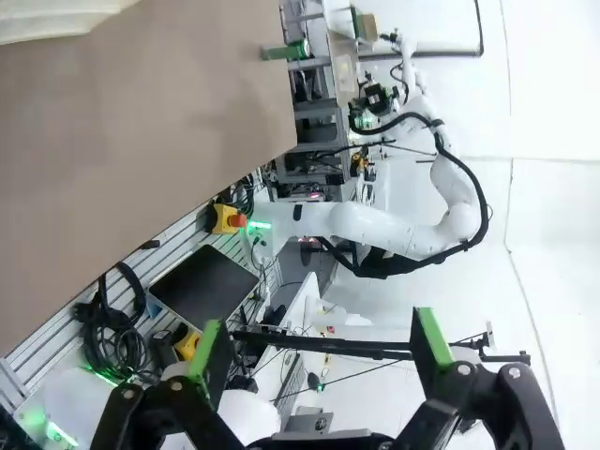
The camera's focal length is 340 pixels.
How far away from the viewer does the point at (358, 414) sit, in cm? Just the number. 252.9
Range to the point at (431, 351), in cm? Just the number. 11.6
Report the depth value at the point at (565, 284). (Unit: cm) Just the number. 325.3
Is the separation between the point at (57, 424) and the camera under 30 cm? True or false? False.
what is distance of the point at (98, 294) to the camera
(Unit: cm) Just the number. 54.1
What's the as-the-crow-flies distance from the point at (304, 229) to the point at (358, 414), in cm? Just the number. 218.1
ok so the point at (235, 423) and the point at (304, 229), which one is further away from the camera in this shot point at (304, 229)
